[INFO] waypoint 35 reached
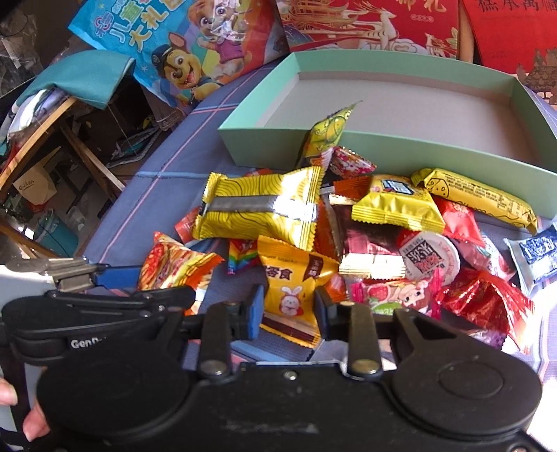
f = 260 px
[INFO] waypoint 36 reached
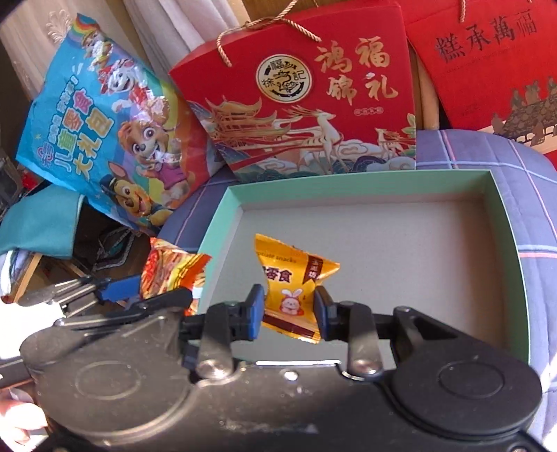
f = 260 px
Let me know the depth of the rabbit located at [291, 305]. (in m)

About 0.134 m.

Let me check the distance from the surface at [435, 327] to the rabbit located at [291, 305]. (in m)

About 0.079 m apart.

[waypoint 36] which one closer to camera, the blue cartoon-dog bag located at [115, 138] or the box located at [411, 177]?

It looks like the box is nearer.

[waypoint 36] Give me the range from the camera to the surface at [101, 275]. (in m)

Estimated at 0.805 m.

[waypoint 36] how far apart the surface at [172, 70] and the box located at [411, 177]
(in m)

It's about 0.365 m.

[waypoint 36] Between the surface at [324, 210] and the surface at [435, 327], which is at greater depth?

the surface at [324, 210]

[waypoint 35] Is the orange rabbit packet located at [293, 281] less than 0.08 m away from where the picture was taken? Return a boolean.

False

